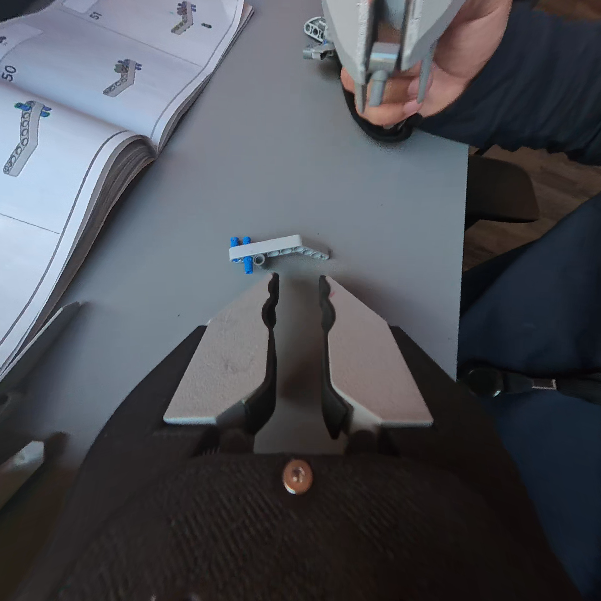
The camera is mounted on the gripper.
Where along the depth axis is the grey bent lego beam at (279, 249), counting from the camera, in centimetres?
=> 15.4 centimetres from the camera.
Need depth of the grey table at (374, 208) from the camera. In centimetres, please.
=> 19.7 centimetres, roughly.
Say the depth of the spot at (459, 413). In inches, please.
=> The depth is 2.6 inches.
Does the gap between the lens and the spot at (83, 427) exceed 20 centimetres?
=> no
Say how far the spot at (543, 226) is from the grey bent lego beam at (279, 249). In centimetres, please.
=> Approximately 183.6 centimetres.
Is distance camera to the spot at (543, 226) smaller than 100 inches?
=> yes
